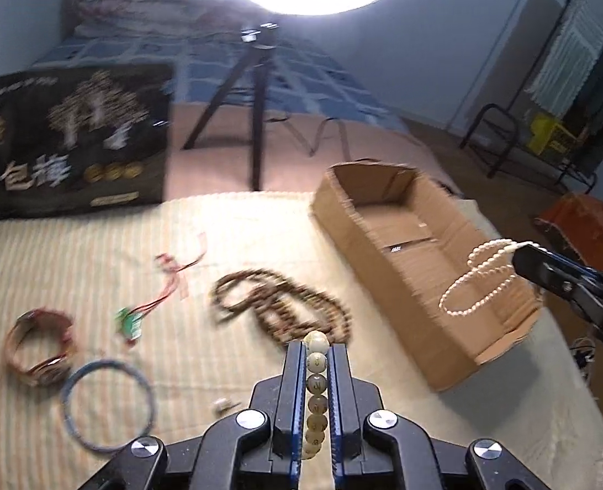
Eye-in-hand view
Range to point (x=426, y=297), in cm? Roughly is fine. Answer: About 36 cm.
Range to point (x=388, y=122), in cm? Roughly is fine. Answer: About 79 cm.
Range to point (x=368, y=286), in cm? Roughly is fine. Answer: About 33 cm.
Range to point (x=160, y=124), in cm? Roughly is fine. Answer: About 29 cm.
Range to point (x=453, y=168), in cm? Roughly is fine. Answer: About 161 cm.
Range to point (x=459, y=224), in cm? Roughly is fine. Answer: About 41 cm.
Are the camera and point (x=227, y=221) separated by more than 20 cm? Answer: Yes.
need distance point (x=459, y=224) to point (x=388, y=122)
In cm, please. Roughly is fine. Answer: About 47 cm.
